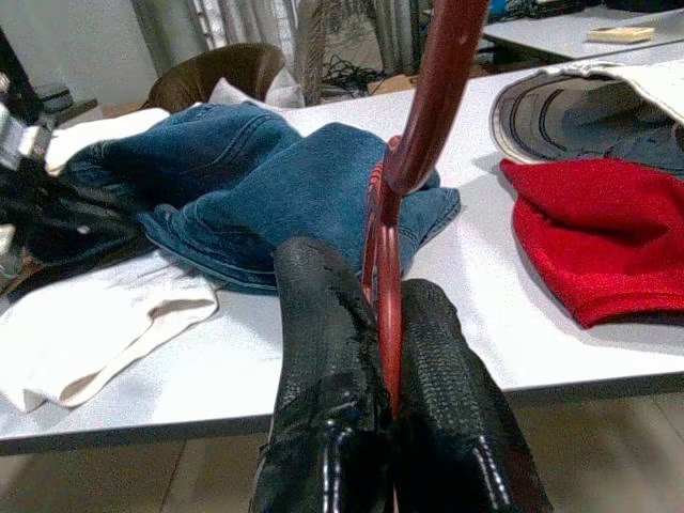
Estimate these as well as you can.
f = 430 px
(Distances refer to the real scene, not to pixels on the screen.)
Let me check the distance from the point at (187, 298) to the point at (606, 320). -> 28.2 cm
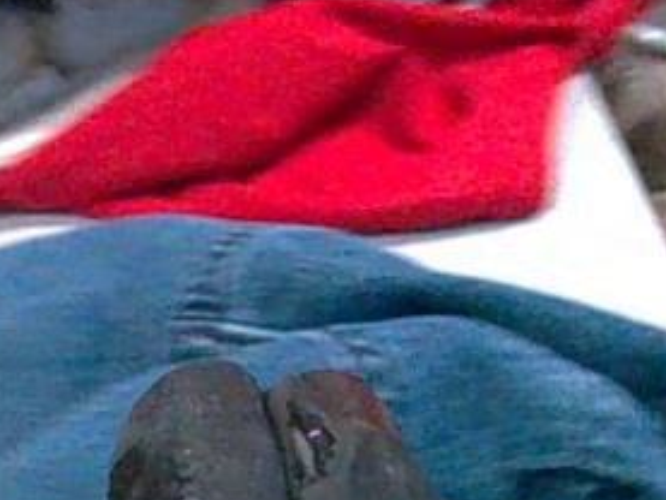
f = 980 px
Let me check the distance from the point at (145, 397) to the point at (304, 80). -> 29.6 cm
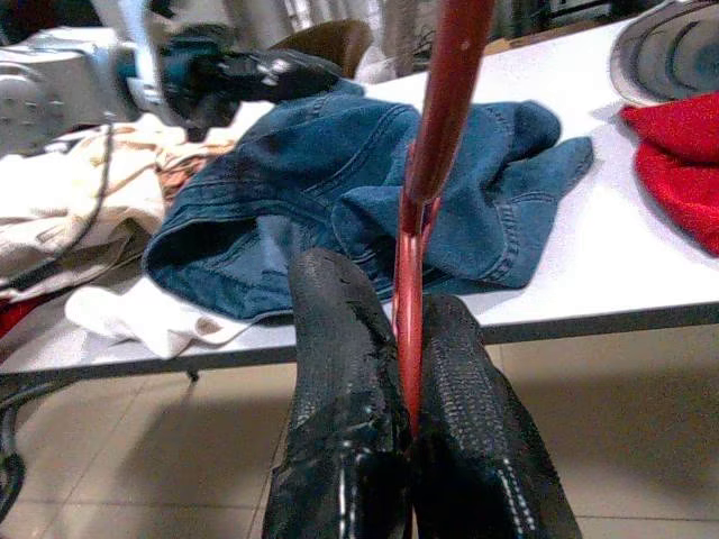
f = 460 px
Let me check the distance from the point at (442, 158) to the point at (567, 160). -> 33.5 cm
